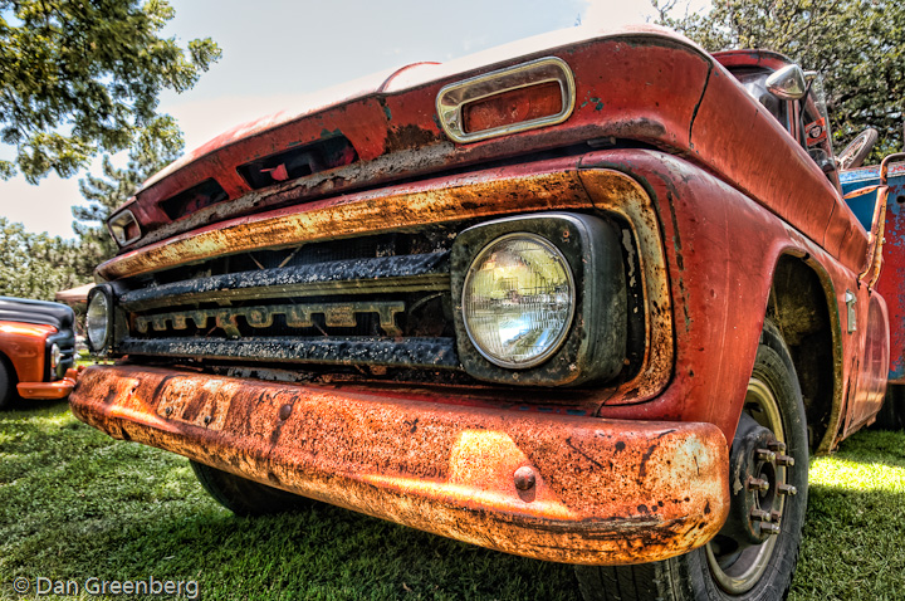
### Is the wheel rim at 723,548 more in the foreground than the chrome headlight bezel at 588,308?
No

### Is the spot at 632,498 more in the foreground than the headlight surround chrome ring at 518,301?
Yes

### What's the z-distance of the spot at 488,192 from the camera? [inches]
36.3

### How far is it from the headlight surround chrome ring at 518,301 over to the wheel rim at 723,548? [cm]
77.8

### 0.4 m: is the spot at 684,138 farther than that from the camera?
Yes

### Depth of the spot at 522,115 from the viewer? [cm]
94.4

